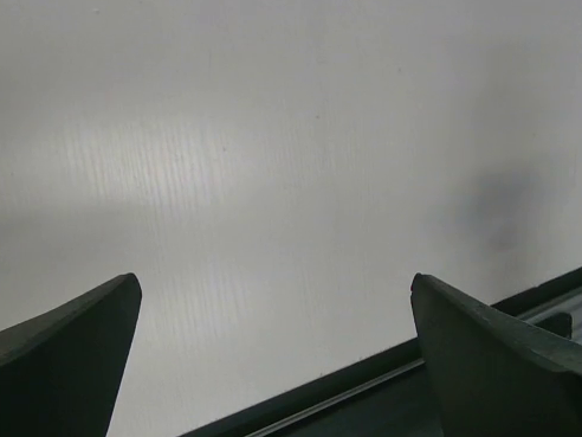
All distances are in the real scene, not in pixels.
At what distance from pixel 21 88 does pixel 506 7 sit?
45.2 centimetres

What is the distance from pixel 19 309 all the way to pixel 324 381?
25.5 cm

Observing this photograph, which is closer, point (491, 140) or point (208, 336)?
point (208, 336)

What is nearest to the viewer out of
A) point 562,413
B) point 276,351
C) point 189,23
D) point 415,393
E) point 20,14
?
point 562,413

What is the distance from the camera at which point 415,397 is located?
0.47 meters

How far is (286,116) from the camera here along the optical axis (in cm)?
35.8

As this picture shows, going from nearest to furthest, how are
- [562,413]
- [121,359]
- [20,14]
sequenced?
[562,413] < [121,359] < [20,14]

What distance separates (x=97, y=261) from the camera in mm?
301

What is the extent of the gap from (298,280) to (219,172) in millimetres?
112

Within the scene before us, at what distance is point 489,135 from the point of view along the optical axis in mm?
477

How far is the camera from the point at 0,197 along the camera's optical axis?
0.27m

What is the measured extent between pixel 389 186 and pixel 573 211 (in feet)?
1.01

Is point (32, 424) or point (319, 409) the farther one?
point (319, 409)

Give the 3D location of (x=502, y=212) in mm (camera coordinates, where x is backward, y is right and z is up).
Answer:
(-503, 224, 6)

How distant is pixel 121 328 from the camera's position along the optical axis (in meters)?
0.13

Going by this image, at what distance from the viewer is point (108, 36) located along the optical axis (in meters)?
0.29

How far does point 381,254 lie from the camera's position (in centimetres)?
42.2

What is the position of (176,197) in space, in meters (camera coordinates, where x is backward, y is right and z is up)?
(-0.322, -0.082, 0.014)

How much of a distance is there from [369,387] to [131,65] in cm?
34.3

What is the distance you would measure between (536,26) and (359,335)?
1.244 ft

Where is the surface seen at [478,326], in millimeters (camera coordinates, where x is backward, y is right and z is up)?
(-102, 41, -24)

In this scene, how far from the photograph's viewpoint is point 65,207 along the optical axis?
28.7 cm

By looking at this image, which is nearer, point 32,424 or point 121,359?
point 32,424
